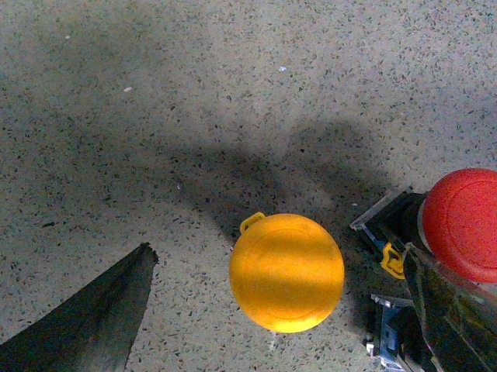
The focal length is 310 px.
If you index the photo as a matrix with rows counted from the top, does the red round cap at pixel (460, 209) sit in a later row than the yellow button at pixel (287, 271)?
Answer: no
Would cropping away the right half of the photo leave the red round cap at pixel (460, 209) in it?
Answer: no
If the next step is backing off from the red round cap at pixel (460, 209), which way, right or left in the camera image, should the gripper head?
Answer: left
